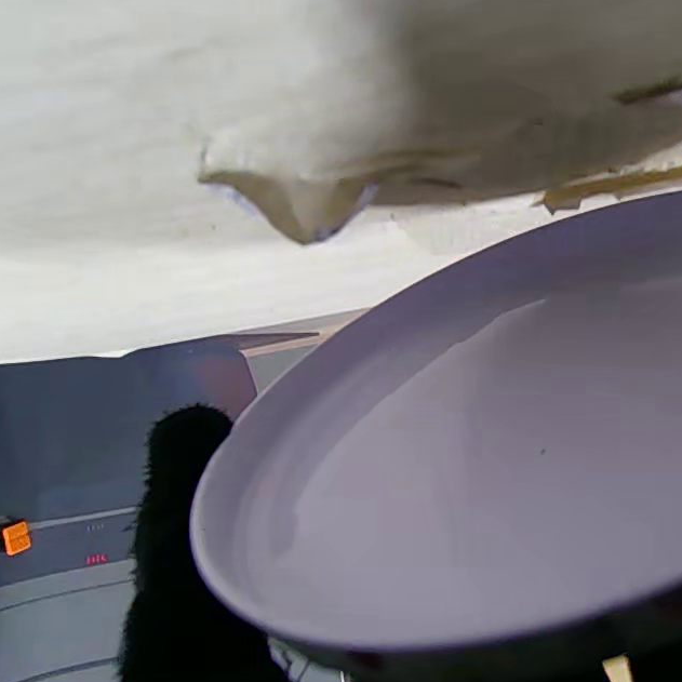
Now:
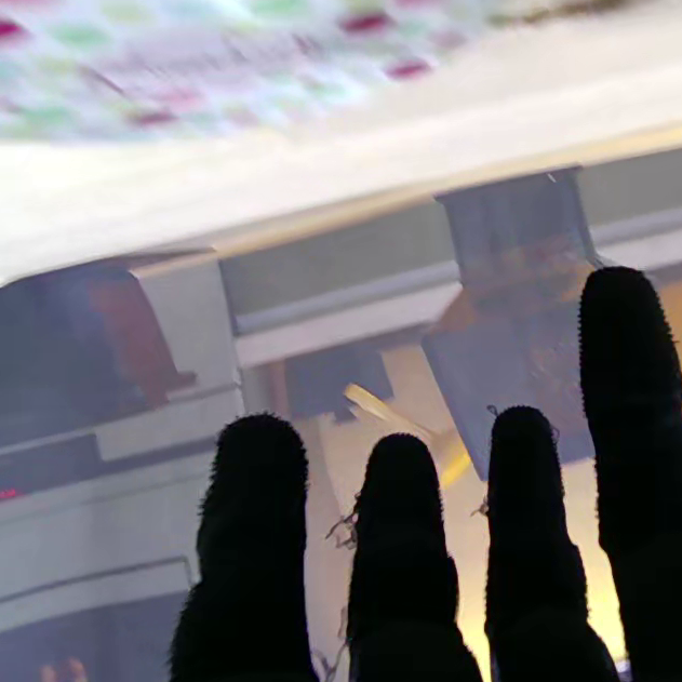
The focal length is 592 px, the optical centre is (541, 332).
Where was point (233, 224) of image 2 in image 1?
[340, 311]
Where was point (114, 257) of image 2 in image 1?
[224, 336]
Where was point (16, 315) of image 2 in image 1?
[131, 384]
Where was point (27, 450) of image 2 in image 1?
[120, 517]
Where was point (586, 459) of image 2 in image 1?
hidden
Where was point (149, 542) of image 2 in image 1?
hidden
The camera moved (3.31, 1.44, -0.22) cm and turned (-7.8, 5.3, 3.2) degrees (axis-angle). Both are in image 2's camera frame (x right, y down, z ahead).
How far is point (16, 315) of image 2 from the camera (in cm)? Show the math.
In image 1: (131, 384)
Lens distortion: too large to triangulate
Depth by eye ≈ 51.6 cm
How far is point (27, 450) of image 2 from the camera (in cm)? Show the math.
In image 1: (120, 517)
Lens distortion: too large to triangulate
Depth by eye ≈ 52.0 cm
